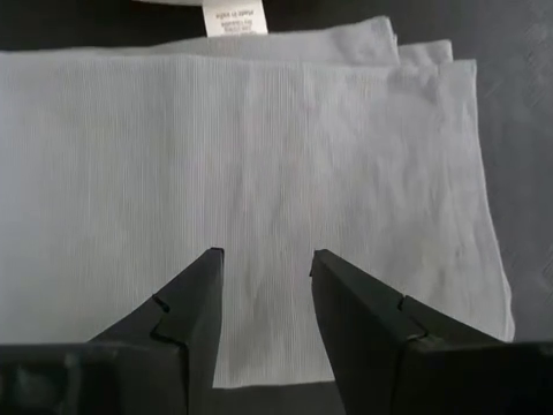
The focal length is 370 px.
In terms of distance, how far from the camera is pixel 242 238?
0.447ft

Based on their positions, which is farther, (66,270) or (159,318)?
(66,270)

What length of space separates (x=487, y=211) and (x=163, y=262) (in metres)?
0.134

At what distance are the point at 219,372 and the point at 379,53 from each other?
0.480 feet

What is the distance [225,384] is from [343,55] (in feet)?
0.460

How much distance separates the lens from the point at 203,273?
0.085 metres

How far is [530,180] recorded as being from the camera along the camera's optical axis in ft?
0.581

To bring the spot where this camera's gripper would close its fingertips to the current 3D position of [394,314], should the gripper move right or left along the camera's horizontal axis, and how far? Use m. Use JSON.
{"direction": "right", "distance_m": 0.022}

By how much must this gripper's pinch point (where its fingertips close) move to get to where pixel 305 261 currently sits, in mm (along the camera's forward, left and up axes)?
(33, -11, -2)

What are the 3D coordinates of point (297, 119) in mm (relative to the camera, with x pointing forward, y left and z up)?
(149, -8, 35)

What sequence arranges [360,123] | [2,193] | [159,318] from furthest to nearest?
[360,123], [2,193], [159,318]

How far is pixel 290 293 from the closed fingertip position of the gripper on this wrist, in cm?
3.3

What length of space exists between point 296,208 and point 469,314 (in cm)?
8.2

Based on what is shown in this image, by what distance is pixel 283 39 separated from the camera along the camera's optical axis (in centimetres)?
15.7

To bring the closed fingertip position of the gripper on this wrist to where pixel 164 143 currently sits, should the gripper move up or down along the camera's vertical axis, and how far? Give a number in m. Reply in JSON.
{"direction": "up", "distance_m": 0.042}

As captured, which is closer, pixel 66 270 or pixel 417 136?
pixel 66 270

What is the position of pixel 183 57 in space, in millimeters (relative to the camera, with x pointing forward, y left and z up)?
(145, 37, 59)

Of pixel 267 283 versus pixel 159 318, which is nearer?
pixel 159 318

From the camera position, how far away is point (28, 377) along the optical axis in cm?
3.1

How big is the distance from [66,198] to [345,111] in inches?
4.41

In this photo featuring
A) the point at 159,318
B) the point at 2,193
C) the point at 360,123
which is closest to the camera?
the point at 159,318

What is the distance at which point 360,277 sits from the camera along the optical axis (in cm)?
8.8

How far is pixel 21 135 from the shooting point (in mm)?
127

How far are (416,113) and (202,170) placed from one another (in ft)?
0.310

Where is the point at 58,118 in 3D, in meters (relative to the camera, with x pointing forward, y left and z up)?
(0.130, 0.081, 0.033)

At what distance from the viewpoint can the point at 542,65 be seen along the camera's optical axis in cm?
18.6

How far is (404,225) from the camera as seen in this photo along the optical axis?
6.00 inches
